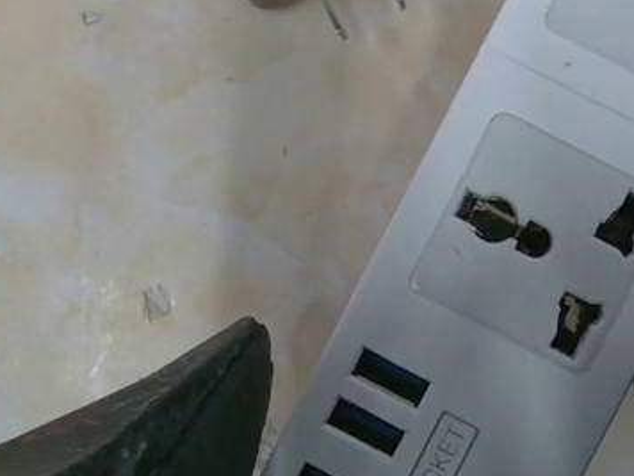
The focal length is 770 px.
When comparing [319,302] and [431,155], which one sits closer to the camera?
[431,155]

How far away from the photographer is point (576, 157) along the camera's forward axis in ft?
0.402

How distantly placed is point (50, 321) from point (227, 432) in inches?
2.62

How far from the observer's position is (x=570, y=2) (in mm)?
123

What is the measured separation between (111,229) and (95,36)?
0.041 m

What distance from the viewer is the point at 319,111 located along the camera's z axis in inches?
6.46

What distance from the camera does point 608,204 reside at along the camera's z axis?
0.398 ft

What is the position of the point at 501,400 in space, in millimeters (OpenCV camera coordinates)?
(30, 27, 124)

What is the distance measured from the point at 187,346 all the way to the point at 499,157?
8.0cm

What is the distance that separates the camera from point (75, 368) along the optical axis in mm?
175

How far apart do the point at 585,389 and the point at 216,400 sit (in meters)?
0.058

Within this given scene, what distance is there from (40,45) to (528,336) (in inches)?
4.77

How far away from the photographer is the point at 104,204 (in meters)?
0.174

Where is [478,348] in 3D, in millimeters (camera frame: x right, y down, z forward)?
(27, 18, 125)

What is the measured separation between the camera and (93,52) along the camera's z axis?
0.575ft

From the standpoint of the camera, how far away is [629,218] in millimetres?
121

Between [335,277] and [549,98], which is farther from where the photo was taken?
[335,277]

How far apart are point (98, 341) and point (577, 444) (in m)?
0.102

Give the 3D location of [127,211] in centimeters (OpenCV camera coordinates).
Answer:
(-3.8, -0.6, 17.3)

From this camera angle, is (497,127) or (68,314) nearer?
(497,127)

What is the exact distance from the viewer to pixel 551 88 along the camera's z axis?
0.405 ft
